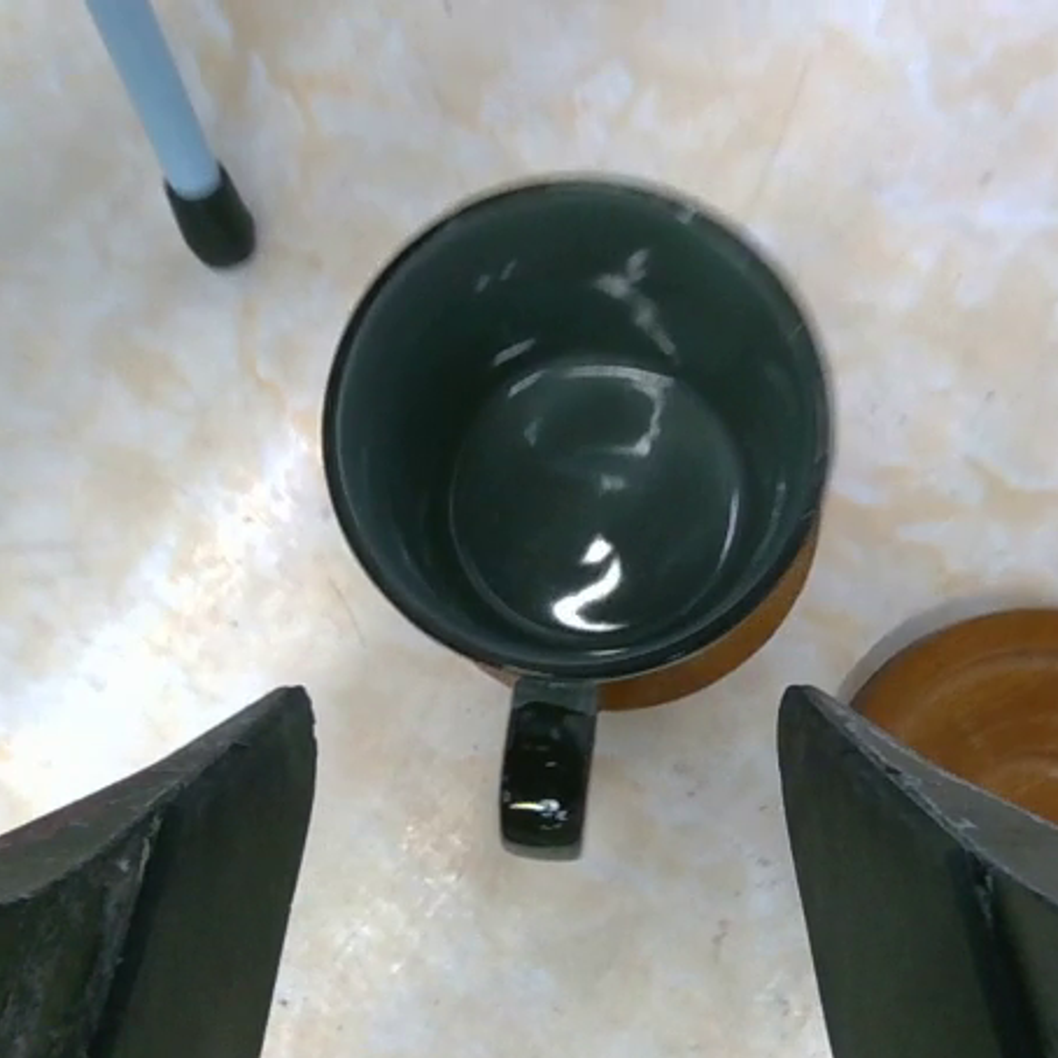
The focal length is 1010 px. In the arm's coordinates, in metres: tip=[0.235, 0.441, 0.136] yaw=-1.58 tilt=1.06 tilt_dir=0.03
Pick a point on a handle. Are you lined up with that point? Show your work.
Handle: at (548, 732)
Going straight down, the gripper lands at: (562, 713)
Gap right in the picture ~ -0.003 m
Gap up in the picture ~ -0.004 m
Picture right, in the arm's axes = (cos(yaw), sin(yaw)) = (cos(-1.58), sin(-1.58)) = (-0.009, -1.000)
Picture up, in the arm's axes = (-sin(yaw), cos(yaw)) = (1.000, -0.009)
Move = gap right * picture right + gap up * picture up = -0.003 * (-0.009, -1.000) + (-0.004) * (1.000, -0.009) = (-0.004, 0.003) m
New position = tip + move = (0.235, 0.441) + (-0.004, 0.003) = (0.231, 0.444) m
Length of the move = sqrt((-0.004)**2 + 0.003**2) = 0.005 m
Lined up (within 0.02 m)? 0.005 < 0.02, so yes
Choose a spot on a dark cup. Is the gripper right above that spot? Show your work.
Dark cup: at (583, 420)
Going straight down, the gripper lands at: (562, 713)
Gap right in the picture ~ 0.000 m
Gap up in the picture ~ 0.077 m
Picture right, in the arm's axes = (cos(yaw), sin(yaw)) = (cos(-1.58), sin(-1.58)) = (-0.009, -1.000)
Picture up, in the arm's axes = (-sin(yaw), cos(yaw)) = (1.000, -0.009)
Move = gap right * picture right + gap up * picture up = 0.000 * (-0.009, -1.000) + 0.077 * (1.000, -0.009) = (0.077, -0.001) m
New position = tip + move = (0.235, 0.441) + (0.077, -0.001) = (0.312, 0.440) m
Length of the move = sqrt(0.077**2 + (-0.001)**2) = 0.077 m
Lined up (within 0.02 m)? 0.077 >= 0.02, so no
